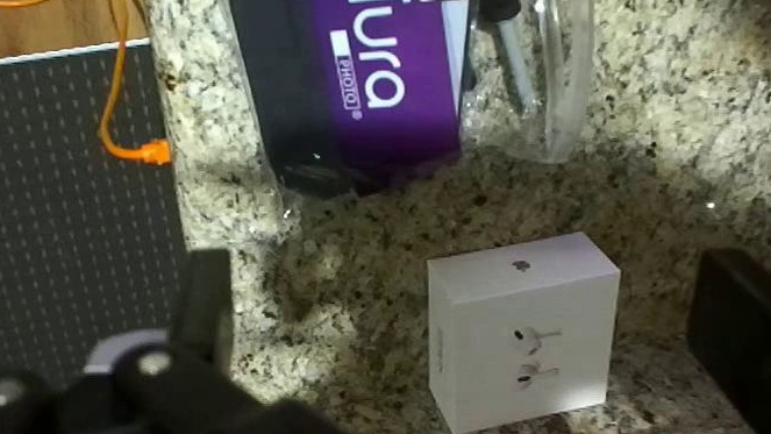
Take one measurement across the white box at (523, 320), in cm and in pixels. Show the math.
True size ~ 10.9 cm
Opposite edges: (509, 246), (541, 416)
Size in pixels = sqrt((541 - 509)**2 + (416 - 246)**2) = 173 px
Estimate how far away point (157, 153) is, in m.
1.359
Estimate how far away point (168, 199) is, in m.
1.408
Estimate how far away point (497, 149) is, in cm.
47.8
